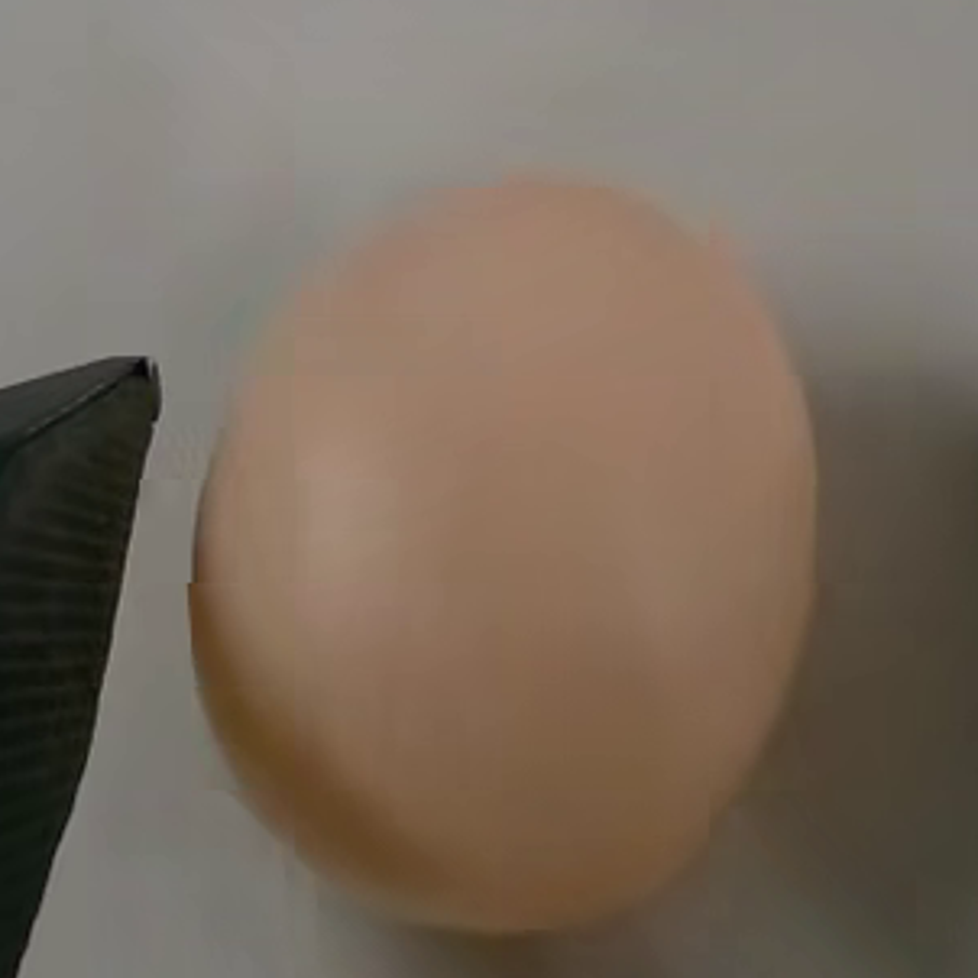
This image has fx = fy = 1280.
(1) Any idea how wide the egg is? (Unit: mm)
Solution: Roughly 42 millimetres
